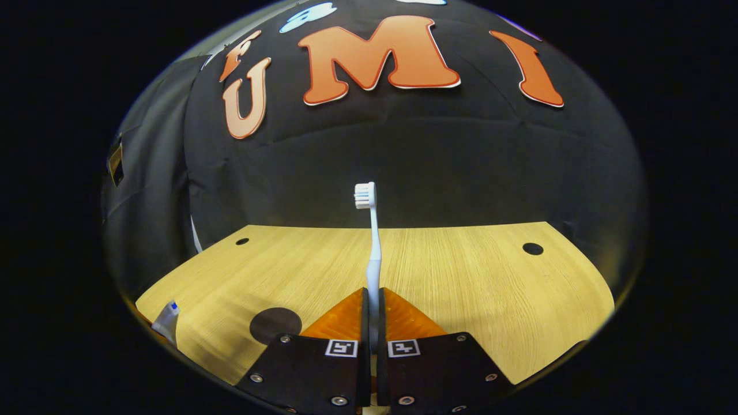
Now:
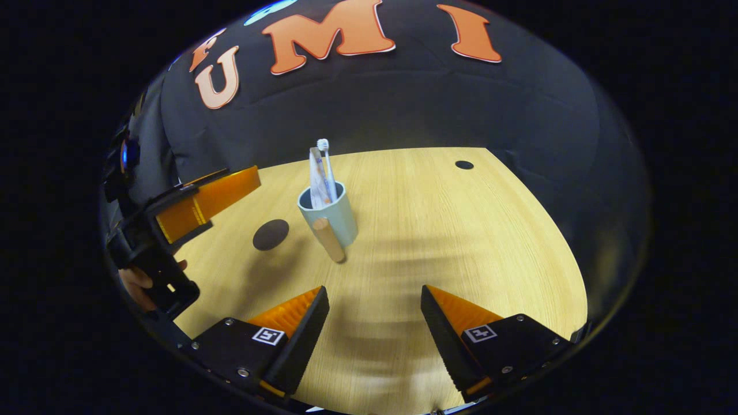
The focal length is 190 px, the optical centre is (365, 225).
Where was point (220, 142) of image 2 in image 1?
[239, 182]
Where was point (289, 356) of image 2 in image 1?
on the gripper
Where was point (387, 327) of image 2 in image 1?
out of view
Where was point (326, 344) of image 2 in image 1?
out of view
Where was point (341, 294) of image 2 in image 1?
out of view
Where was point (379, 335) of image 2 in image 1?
out of view
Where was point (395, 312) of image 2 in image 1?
out of view
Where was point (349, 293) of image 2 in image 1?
out of view
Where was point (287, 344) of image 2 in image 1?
on the gripper
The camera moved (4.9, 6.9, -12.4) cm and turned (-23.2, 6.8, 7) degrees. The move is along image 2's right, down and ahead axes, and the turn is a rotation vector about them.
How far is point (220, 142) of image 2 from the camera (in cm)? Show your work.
In image 1: (239, 182)
Lens distortion: too large to triangulate
Depth by eye ≈ 49.1 cm
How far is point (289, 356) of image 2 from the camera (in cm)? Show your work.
In image 1: it moves with the camera, so can't triangulate
Depth by eye ≈ 6.2 cm
